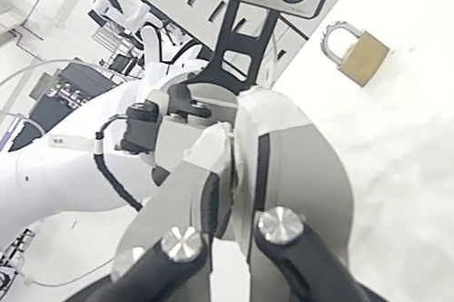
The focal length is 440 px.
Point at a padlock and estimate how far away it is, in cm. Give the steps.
Pixel: (366, 55)
Endpoints: (337, 68), (364, 32)
Apparent size = √((364 - 337)² + (68 - 32)²) = 45 px
Physical size ≈ 4.1 cm
Distance = focal length · physical size / apparent size = 440 · 4.1 / 45 = 40.1 cm
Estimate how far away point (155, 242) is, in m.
0.090
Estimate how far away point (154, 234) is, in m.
0.092
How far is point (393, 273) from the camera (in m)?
0.261
